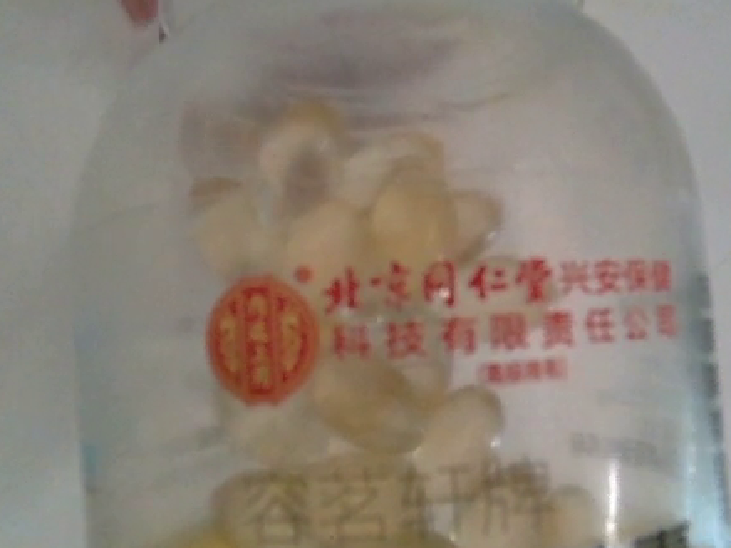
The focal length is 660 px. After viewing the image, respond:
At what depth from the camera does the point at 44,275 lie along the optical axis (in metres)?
0.148

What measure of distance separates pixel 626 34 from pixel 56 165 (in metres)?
0.150

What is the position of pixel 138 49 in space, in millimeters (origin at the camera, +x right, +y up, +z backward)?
(-49, 49, -150)

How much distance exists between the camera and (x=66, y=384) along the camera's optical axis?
0.150m

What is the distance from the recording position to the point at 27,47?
144mm

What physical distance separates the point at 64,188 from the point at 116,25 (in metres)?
0.037

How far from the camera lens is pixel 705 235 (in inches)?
7.57

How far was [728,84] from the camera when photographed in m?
0.192

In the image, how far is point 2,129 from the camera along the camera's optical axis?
144 millimetres

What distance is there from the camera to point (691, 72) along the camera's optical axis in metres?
0.189

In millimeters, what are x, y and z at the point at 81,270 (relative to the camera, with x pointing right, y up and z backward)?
(-61, 1, -148)

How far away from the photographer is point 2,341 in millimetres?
146

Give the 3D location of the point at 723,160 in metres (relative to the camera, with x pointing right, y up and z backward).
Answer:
(0.109, 0.035, -0.193)

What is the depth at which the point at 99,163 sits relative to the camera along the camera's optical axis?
14.3 centimetres
